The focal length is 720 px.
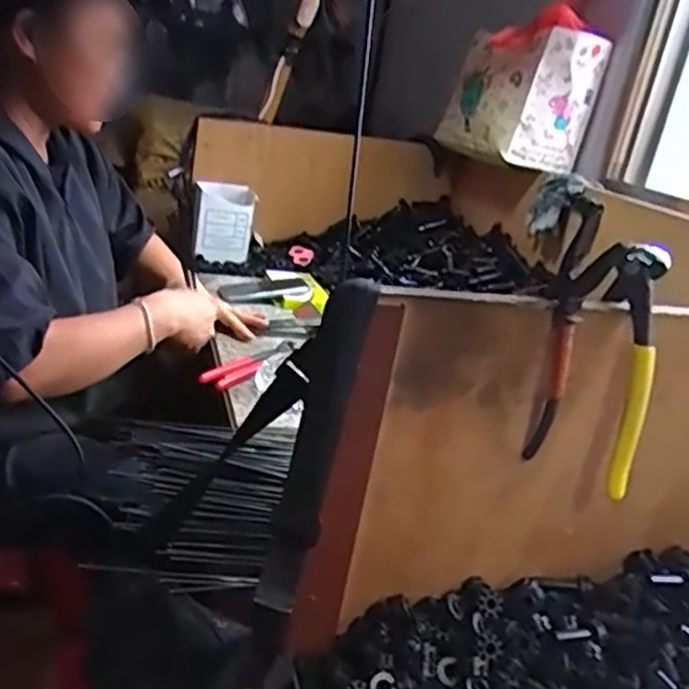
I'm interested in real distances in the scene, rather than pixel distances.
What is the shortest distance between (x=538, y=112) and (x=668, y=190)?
0.306 metres

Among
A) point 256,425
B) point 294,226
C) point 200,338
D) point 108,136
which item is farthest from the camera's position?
point 108,136

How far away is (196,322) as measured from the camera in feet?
3.153

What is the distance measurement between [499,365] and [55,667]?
1036 mm

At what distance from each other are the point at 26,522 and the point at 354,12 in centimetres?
202.2

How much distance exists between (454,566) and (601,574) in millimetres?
123

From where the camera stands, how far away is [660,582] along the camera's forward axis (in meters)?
0.540

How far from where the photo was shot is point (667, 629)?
51.2 centimetres

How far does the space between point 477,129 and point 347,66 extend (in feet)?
3.813

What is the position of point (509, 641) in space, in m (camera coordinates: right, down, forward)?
(0.113, 0.207, 0.504)

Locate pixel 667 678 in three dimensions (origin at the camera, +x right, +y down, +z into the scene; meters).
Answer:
(0.206, 0.216, 0.477)

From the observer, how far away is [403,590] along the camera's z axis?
52.9 centimetres

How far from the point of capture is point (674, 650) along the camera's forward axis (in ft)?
1.637

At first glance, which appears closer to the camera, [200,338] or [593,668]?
[593,668]

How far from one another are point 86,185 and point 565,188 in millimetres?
833

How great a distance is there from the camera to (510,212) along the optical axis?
1.572 metres

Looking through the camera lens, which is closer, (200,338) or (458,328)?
(458,328)

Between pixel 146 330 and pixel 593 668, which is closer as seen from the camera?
pixel 593 668

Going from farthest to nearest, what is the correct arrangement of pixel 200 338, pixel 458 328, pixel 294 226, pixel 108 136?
pixel 108 136 → pixel 294 226 → pixel 200 338 → pixel 458 328

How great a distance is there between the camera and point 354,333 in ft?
1.387

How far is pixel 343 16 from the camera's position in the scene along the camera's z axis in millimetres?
2420

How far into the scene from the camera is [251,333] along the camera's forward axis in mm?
1165

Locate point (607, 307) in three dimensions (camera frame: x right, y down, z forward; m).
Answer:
(0.169, -0.023, 0.489)
